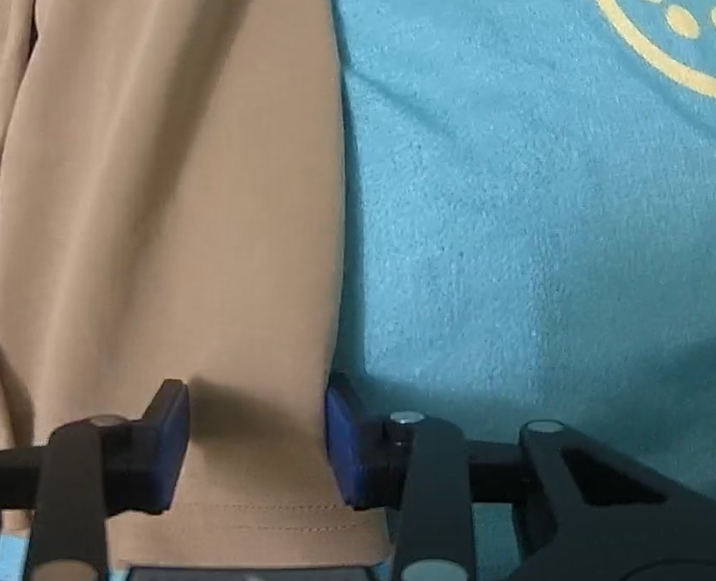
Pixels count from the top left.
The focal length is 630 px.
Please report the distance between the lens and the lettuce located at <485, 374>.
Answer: No lettuce visible
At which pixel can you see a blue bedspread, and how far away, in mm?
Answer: <626, 196>, 149 millimeters
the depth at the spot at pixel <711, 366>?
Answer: 140 millimeters
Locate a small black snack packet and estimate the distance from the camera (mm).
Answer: Small black snack packet not visible
